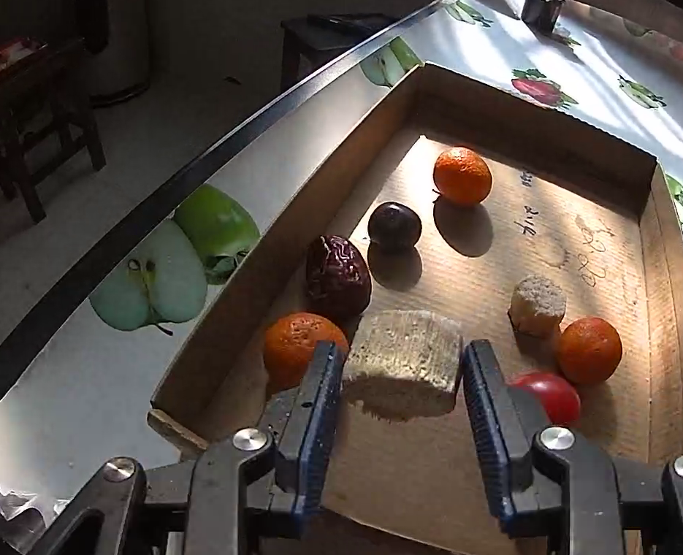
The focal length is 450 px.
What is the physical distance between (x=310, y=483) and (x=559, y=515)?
0.145 ft

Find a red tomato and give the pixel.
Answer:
[552,396]

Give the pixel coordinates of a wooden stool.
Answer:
[26, 109]

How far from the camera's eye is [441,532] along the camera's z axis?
0.482 feet

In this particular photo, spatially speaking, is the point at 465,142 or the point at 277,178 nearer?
the point at 277,178

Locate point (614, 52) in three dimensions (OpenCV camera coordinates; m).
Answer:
(0.422, -0.350, 0.544)

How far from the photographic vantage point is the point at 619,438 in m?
0.170

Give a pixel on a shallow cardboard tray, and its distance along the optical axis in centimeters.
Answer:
(522,109), 29.6 centimeters

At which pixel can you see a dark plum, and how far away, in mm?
(394, 226), 219 mm

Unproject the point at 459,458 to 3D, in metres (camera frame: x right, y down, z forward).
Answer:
(0.045, 0.074, 0.165)

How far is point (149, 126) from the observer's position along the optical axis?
1541mm

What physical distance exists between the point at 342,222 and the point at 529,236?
0.110 m

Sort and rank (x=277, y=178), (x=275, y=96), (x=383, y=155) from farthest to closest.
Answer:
(x=275, y=96) > (x=383, y=155) > (x=277, y=178)

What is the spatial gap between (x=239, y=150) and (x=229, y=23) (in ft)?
5.465

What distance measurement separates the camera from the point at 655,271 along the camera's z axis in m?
0.231

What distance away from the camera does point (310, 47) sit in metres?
1.033

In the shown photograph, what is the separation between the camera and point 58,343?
6.20 inches

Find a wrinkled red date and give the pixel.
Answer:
(337,275)

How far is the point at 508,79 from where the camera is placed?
409 mm

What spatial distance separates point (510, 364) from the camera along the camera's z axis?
193mm

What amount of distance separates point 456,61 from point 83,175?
1.380 metres

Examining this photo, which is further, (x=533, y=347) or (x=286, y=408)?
(x=533, y=347)
